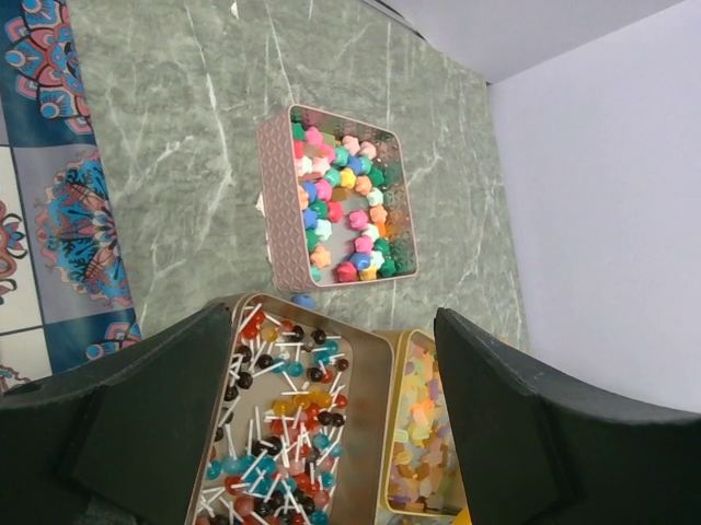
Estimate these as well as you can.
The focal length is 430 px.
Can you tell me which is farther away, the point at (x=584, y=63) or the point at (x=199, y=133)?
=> point at (x=584, y=63)
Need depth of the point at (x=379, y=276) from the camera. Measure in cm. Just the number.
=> 50.8
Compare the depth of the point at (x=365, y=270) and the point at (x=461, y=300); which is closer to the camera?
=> point at (x=365, y=270)
